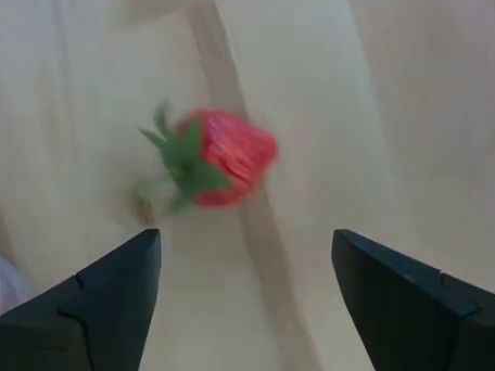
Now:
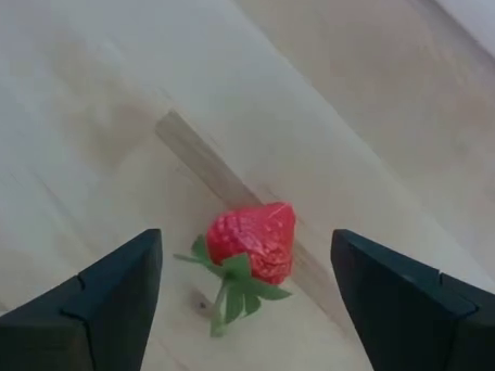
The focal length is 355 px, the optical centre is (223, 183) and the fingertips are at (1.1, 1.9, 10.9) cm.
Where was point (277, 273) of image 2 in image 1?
[235, 185]
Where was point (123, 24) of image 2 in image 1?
out of view
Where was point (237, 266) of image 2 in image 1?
[193, 149]
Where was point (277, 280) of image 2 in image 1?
[233, 193]
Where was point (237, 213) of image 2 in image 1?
[219, 112]
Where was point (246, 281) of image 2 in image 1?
[198, 169]
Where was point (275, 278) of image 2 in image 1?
[231, 189]
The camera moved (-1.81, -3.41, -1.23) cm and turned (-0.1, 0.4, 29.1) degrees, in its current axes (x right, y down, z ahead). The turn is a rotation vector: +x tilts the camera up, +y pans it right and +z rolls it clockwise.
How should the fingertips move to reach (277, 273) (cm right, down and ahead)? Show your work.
In image 1: (235, 185)
Lens distortion: small
With the camera's turn undone = (235, 185) rotated by (0.1, -0.4, -29.1) degrees = (232, 179)
Parallax in y = 179 − 273 = -94 px
Pixels from centre = 179 − 183 = -4 px
Depth = (focal length × move down − pixels from centre × move ahead) ÷ parallax = (355 × (-3.41) − (-4) × (-1.23)) ÷ (-94) = (-1210.55 − 4.92) ÷ (-94) = -1215.47 ÷ (-94) = 12.9 cm
Right of the camera = (x − centre x) × depth ÷ focal length = (277 − 223) × 12.9 ÷ 355 = 2.0 cm
Down from the camera = (y − centre y) × depth ÷ focal length = (273 − 183) × 12.9 ÷ 355 = 3.3 cm
From the fingertips = (right, down, depth) − fingertips = (2.0, 3.3, 12.9) − (1.1, 1.9, 10.9) = (0.9, 1.4, 2.0) cm
Between the fingers? no
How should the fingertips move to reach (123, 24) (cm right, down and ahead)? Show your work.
In image 1: out of view, so can't triangulate
Depth ≈ 13.6 cm
Right of the camera = (x − centre x) × depth ÷ focal length = (123 − 223) × 13.6 ÷ 355 = -3.8 cm
Down from the camera = (y − centre y) × depth ÷ focal length = (24 − 183) × 13.6 ÷ 355 = -6.1 cm
From the fingertips = (right, down, depth) − fingertips = (-3.8, -6.1, 13.6) − (1.1, 1.9, 10.9) = (-4.9, -8.0, 2.7) cm
Between the fingers? no
